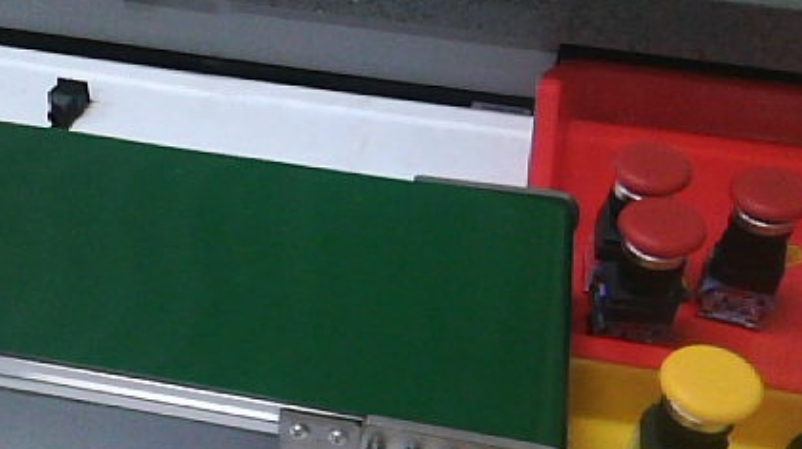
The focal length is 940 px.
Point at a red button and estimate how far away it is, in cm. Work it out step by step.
Pixel: (650, 168)
Edge pixels: (616, 168), (690, 168)
Apparent size = 690 - 616 = 74 px
Real size: about 3.4 cm
Depth = focal length * real size / apparent size = 940 * 3.4 / 74 = 43.2 cm
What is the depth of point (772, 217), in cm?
42.9
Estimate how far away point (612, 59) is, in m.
0.583
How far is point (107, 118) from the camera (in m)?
0.611
